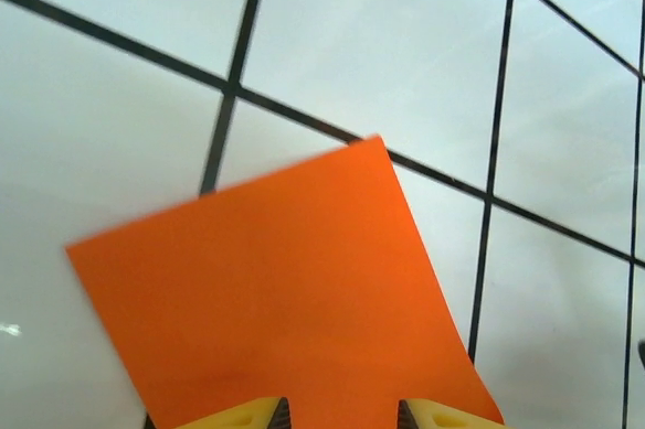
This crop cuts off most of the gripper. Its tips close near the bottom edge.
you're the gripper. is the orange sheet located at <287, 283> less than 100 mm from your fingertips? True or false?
true
